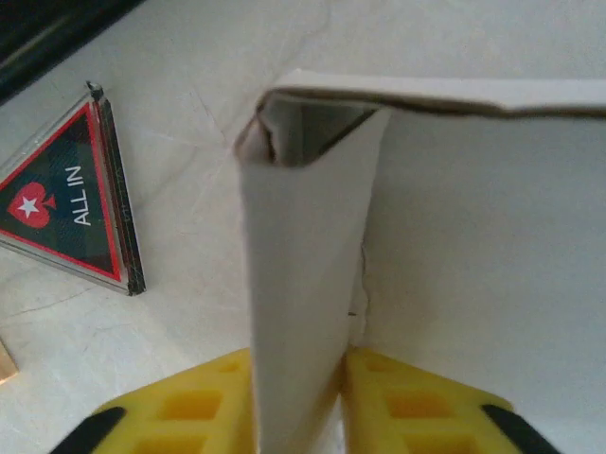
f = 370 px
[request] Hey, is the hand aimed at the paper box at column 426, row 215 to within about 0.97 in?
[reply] No
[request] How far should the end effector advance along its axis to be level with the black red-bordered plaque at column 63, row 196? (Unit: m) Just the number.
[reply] 0.045
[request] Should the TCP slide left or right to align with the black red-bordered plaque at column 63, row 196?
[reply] left
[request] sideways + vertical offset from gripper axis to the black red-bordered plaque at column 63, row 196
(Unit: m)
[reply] left: 0.077, then up: 0.029
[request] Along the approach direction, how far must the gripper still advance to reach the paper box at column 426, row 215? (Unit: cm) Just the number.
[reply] 3.7
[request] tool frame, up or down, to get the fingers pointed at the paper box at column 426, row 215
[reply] up
